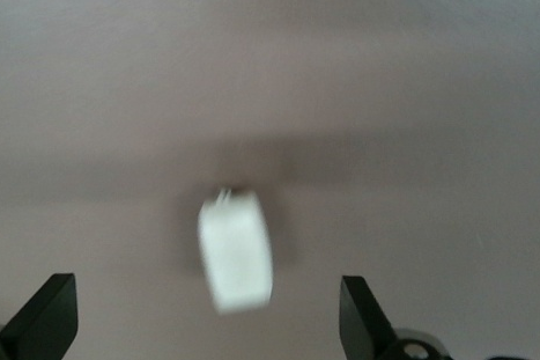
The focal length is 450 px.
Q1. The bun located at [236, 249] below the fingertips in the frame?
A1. no

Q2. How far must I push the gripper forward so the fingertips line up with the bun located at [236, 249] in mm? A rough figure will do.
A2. around 96 millimetres

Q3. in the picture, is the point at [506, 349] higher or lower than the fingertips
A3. lower

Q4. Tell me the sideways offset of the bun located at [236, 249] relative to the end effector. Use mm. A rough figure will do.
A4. right by 10 millimetres

